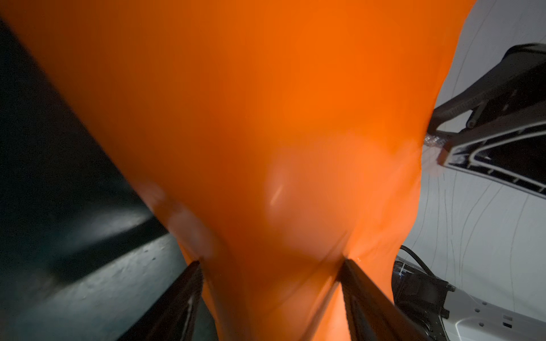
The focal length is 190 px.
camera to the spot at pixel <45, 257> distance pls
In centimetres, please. approx. 7.2 cm
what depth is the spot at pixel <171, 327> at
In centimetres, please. approx. 6.8 cm
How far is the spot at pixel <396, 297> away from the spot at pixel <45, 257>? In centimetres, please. approx. 50.6 cm
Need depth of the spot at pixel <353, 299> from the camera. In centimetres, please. approx. 8.1 cm
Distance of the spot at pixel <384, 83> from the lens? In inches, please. approx. 2.4 in
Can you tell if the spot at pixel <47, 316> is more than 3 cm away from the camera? yes
